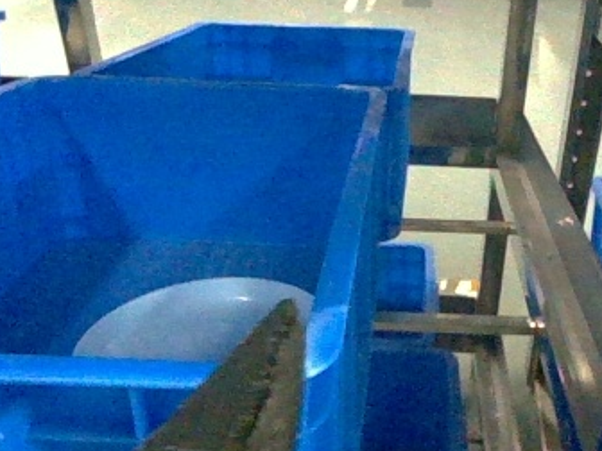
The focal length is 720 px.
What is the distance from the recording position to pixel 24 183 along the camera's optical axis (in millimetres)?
670

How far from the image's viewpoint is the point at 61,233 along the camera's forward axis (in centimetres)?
73.3

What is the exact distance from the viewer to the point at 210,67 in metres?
1.079

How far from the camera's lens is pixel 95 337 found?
21.97 inches

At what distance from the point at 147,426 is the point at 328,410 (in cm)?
6.3

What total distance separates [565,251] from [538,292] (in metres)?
0.061

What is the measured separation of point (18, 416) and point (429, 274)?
0.947m

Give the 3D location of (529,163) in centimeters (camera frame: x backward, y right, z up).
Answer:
(-93.3, 30.7, 8.2)

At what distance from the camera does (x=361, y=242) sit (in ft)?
1.202

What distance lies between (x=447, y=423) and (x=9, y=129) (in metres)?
0.565

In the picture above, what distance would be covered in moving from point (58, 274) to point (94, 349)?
0.155 m

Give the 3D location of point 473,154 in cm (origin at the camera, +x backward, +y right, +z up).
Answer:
(-104.6, 25.8, 10.5)

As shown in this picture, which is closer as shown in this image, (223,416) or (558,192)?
(223,416)

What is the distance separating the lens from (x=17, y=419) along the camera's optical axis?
27.1 cm

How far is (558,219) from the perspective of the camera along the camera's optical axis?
777 mm

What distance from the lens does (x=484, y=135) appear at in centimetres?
104.4

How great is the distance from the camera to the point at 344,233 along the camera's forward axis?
0.355m

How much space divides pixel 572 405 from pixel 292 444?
49.4 cm

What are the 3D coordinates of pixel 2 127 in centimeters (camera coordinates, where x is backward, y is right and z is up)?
(-63.1, -24.4, 8.3)
